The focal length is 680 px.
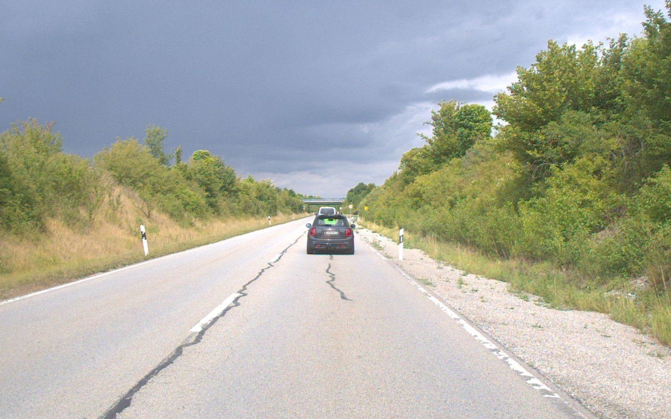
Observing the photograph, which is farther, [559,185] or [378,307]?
[559,185]

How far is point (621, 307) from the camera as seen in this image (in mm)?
11518

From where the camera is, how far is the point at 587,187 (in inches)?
759

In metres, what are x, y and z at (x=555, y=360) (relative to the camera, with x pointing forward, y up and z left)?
(7.36, -1.57, -2.39)

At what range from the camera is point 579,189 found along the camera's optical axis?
62.7ft

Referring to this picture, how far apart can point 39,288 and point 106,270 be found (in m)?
4.04

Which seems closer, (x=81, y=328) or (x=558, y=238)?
(x=81, y=328)

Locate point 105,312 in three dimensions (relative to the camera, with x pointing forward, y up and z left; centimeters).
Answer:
(1031, -148, 346)

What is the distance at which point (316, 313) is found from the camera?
10319 millimetres

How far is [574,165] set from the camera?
20499mm

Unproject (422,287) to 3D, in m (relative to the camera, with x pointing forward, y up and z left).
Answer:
(13.90, -1.53, -1.77)

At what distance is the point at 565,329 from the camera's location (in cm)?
983

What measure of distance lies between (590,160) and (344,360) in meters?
15.7

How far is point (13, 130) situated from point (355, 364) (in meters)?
30.1

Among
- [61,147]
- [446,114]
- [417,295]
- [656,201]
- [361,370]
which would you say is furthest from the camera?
[446,114]

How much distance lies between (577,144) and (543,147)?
1590 mm

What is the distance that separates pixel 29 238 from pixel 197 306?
13429mm

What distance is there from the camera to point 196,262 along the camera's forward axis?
20.2 meters

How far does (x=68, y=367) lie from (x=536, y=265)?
13.9 meters

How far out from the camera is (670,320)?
1000 centimetres

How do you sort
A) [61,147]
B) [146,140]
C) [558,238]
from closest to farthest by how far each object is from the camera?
[558,238]
[61,147]
[146,140]

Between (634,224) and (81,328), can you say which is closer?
(81,328)

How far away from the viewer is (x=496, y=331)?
9.00 metres
